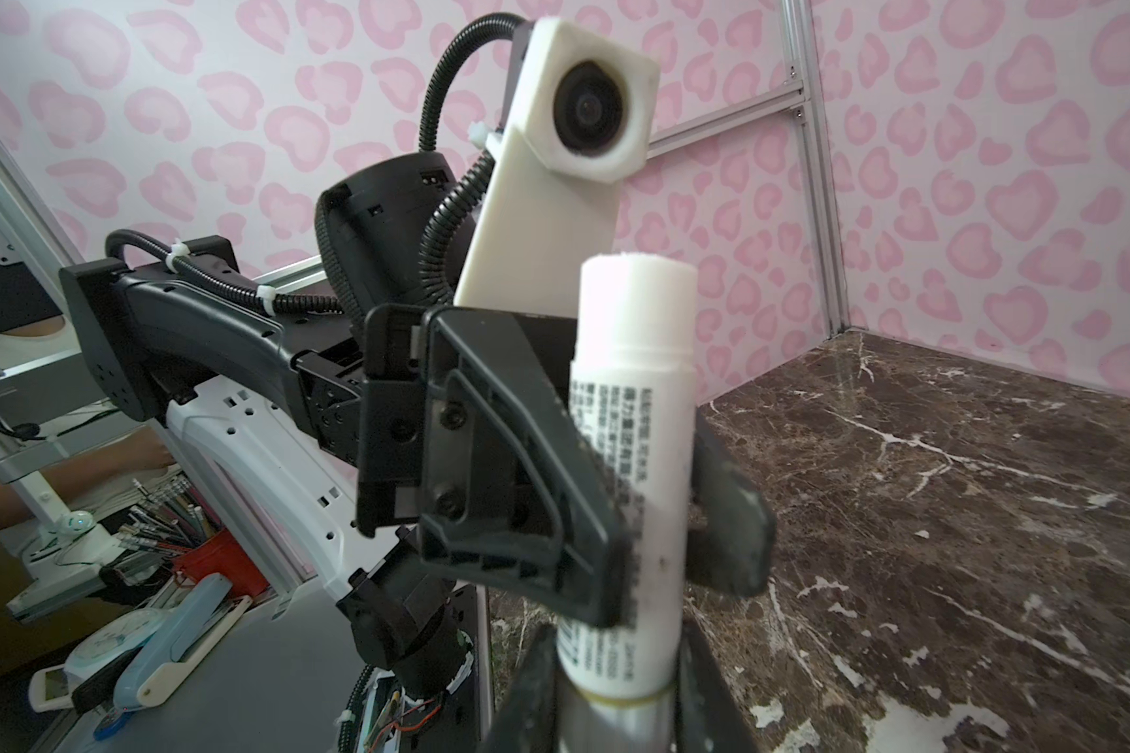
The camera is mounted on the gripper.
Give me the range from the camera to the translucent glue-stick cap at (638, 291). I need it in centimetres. 7.8
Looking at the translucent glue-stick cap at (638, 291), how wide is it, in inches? 0.9
